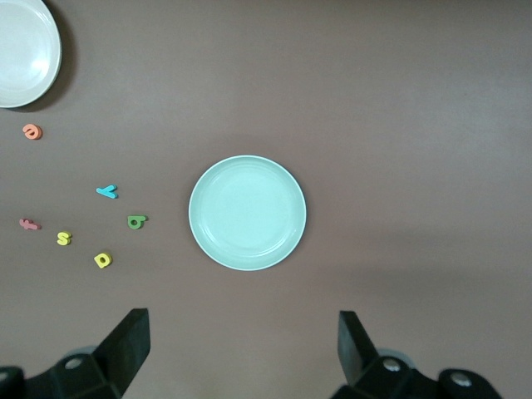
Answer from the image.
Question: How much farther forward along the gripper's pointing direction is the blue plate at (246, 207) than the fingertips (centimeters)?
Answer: 40

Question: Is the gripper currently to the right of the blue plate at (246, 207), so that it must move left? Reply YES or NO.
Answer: YES

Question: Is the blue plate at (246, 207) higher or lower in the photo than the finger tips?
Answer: higher

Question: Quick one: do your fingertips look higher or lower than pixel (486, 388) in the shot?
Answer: higher

